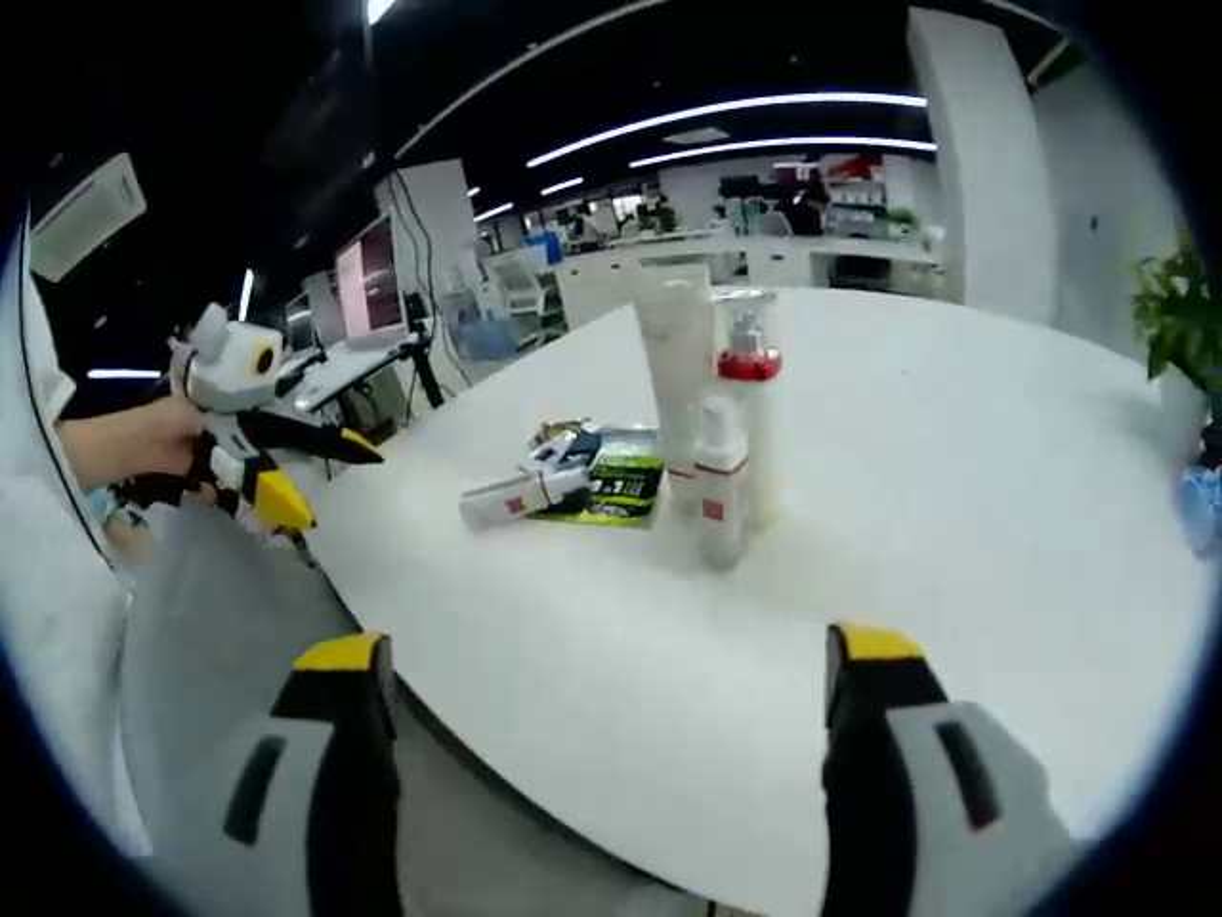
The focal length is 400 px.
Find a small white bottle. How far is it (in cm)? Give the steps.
Pixel: (722, 434)
Opposite edges: (695, 482), (745, 482)
Span in the image = 745 − 695 = 50 px
Real span ≈ 2.9 cm
Depth = focal length × real span ÷ span in the image = 400 × 2.9 ÷ 50 = 23.2 cm
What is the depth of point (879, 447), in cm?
32.1
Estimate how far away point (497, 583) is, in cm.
29.0
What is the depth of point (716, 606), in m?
0.233
